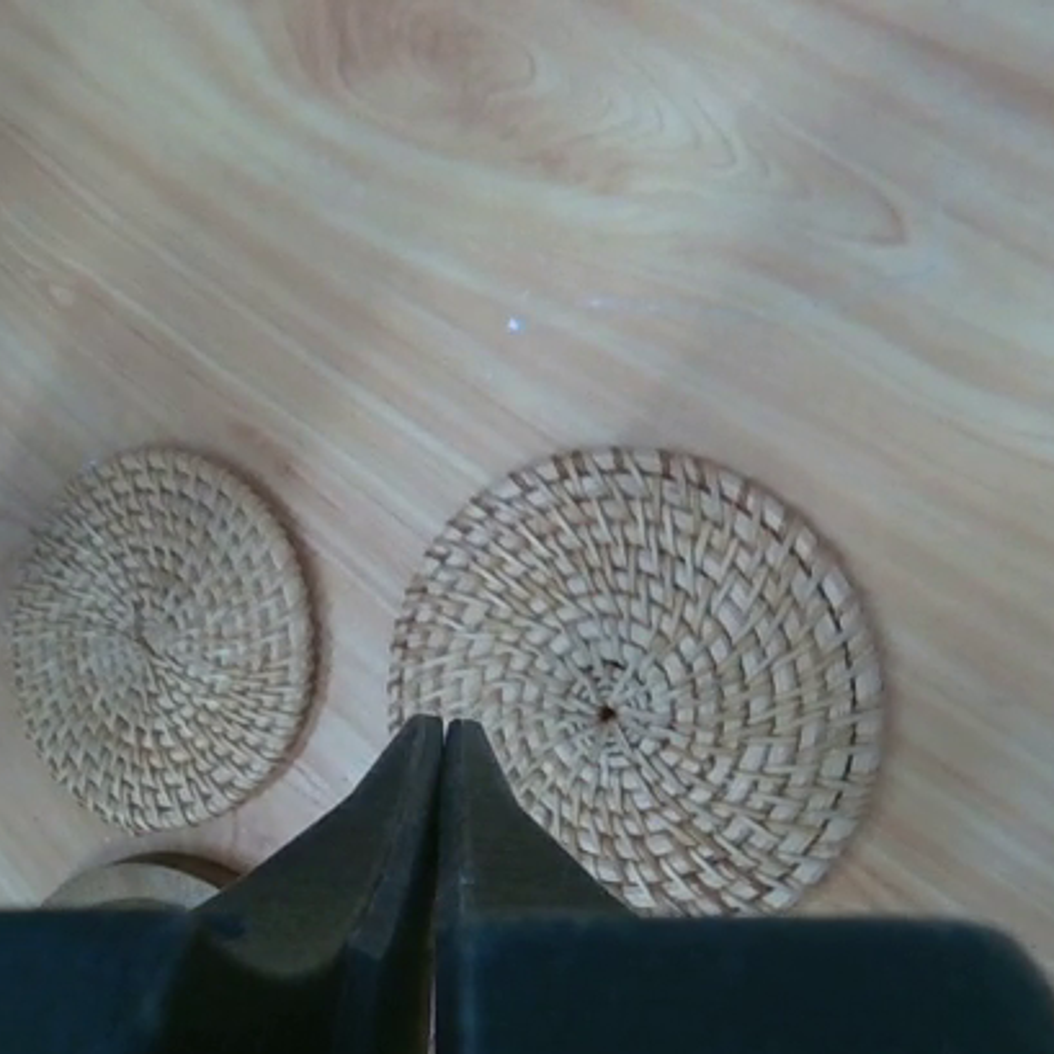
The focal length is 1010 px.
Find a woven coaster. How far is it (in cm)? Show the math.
Pixel: (653, 637)
Edges: (458, 515), (860, 821)
Apparent size = √((860 - 458)² + (821 - 515)²) = 505 px
Real size ≈ 10.6 cm
Distance from the camera = focal length · real size / apparent size = 1010 · 10.6 / 505 = 21.2 cm
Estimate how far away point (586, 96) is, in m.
0.215
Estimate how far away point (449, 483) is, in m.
0.230
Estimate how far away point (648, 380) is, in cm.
21.2
